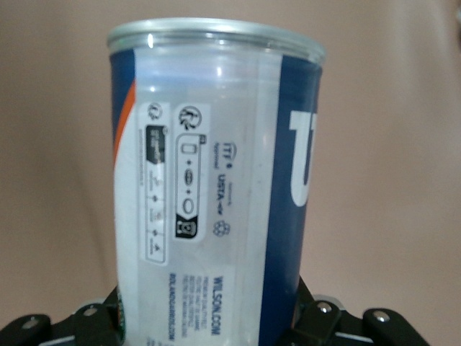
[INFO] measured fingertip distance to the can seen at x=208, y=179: 10.0 cm
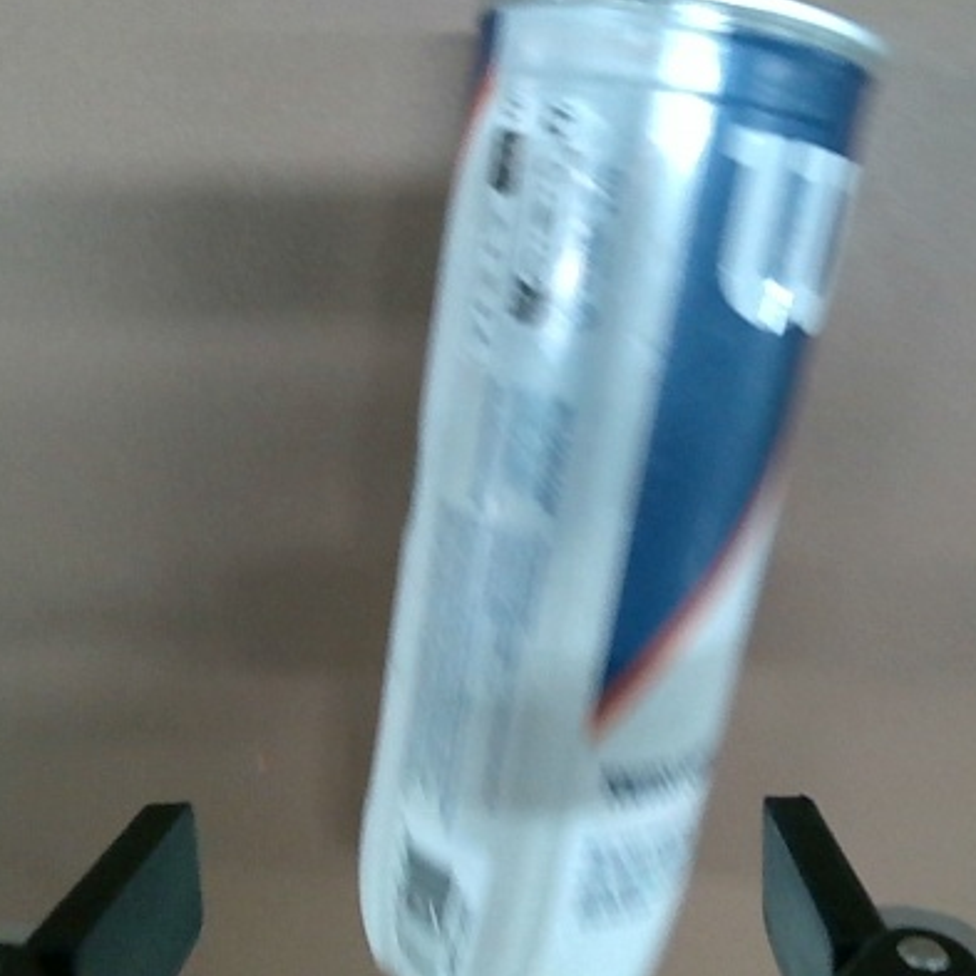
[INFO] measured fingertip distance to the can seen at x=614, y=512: 5.7 cm
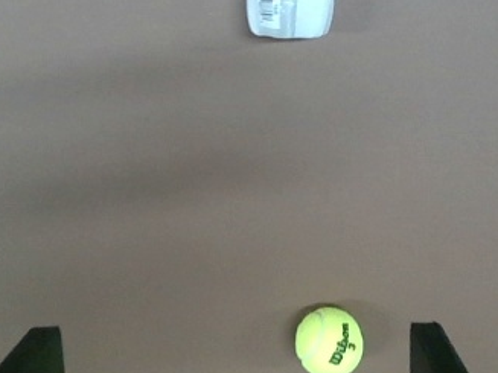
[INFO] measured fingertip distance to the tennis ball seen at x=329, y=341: 44.9 cm
